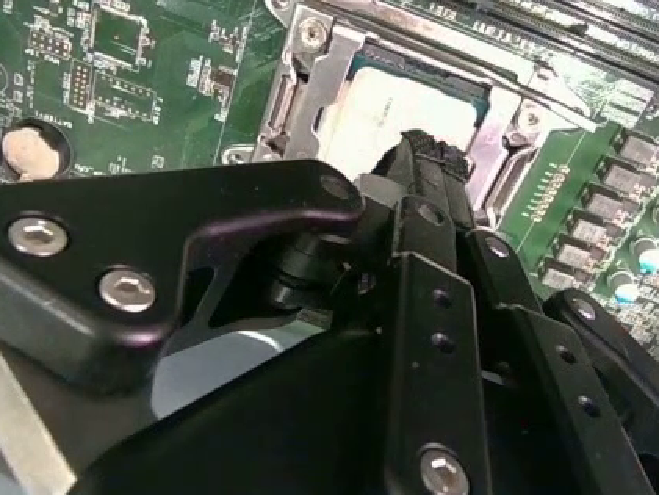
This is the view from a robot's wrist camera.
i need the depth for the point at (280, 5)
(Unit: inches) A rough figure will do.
around 7 in
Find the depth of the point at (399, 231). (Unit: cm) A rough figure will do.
around 11 cm
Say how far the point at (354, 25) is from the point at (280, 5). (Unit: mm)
around 23 mm
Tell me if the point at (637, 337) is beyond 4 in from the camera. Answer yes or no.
yes
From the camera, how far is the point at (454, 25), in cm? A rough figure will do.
around 17 cm
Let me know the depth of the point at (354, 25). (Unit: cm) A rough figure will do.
around 17 cm
